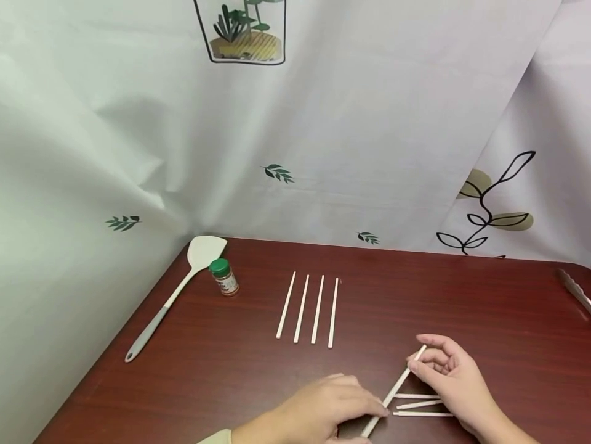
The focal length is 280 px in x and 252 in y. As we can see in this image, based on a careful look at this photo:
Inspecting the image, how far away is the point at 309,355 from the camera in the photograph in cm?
51.3

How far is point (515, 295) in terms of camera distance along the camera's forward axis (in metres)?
0.557

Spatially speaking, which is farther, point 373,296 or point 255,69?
point 373,296

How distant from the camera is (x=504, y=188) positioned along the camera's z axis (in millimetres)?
494

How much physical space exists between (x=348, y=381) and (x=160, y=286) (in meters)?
0.468

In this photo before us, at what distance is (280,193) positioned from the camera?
61.2 cm

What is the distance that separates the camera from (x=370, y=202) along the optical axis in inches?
23.14

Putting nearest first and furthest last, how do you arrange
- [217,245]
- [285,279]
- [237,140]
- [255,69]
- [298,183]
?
[255,69]
[237,140]
[298,183]
[285,279]
[217,245]

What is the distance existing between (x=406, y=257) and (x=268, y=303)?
0.367 metres

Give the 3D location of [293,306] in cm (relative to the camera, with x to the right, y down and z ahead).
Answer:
(-0.3, 19.4, 59.7)

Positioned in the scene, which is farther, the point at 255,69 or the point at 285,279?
the point at 285,279

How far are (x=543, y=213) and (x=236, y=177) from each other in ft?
2.059

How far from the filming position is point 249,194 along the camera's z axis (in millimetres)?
633

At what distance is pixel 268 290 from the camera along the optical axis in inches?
25.04

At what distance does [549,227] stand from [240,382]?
0.682 m

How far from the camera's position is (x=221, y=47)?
1.320 ft

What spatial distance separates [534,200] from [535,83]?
251 millimetres

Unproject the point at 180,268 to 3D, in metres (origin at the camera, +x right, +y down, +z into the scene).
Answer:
(-0.266, 0.121, 0.707)

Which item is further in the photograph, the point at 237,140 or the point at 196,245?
the point at 196,245

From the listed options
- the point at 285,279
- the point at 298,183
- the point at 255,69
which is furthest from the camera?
the point at 285,279

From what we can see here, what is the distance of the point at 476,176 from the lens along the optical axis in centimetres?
48.0

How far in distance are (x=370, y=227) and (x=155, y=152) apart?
461 mm

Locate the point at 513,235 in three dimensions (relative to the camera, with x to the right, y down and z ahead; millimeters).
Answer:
(490, 34, 577)
